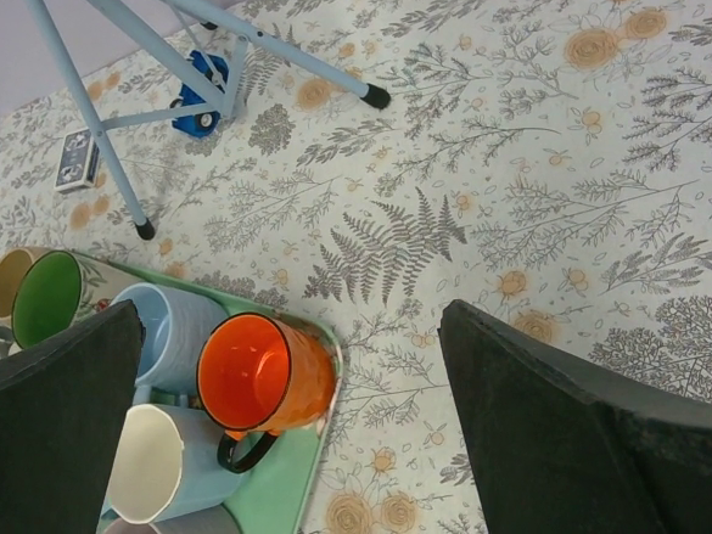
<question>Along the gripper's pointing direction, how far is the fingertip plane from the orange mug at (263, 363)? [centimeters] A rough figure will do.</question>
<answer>Something like 14 cm.</answer>
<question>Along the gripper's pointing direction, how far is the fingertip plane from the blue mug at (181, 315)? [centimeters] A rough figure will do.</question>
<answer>Something like 17 cm.</answer>
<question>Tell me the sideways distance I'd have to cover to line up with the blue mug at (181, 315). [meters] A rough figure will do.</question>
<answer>Maybe 0.10 m to the left.</answer>
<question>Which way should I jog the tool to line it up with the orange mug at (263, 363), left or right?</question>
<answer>Confirmed: left.</answer>
